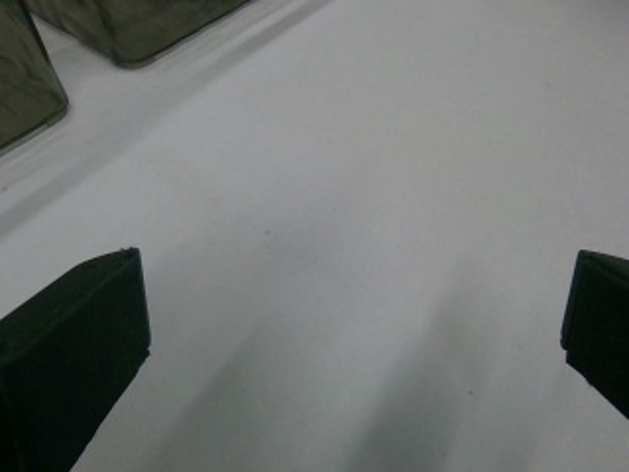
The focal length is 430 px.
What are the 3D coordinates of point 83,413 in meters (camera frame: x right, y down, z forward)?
(-0.036, 0.028, 0.066)

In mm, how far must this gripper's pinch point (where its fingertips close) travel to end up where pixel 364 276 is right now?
31

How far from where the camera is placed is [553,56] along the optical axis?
0.751ft

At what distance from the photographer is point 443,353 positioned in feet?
0.428

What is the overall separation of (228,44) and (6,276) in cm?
14.1

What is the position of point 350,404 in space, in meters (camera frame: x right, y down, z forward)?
(0.010, 0.047, 0.120)

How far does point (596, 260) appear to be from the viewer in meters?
0.079

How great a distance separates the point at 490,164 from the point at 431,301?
0.074 metres

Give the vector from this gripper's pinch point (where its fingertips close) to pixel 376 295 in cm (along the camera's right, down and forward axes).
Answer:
(1.0, 1.2, 2.6)

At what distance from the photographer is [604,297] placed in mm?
76

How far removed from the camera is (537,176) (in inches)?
6.96

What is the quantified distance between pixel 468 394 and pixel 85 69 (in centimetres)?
20.0

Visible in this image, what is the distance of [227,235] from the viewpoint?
14.7cm

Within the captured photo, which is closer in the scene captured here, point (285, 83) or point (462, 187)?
point (462, 187)

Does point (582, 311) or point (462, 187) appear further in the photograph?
point (462, 187)

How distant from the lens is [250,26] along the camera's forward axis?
8.58 inches

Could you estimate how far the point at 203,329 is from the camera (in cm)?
12.8

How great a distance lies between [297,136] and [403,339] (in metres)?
0.093

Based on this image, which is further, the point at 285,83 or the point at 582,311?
the point at 285,83

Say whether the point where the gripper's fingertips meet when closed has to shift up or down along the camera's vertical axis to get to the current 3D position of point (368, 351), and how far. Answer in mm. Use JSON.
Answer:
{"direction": "down", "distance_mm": 27}

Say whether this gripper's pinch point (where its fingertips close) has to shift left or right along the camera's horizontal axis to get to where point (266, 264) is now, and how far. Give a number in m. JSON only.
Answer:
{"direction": "left", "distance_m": 0.026}

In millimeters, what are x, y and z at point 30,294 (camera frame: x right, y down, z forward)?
(-86, 18, 130)

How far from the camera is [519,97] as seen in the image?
0.206 meters

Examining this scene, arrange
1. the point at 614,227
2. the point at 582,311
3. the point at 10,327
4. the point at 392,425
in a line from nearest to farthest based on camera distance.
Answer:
the point at 10,327 < the point at 582,311 < the point at 392,425 < the point at 614,227

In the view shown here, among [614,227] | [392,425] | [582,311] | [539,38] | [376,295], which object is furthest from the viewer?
[539,38]

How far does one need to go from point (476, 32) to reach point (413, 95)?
0.073 metres
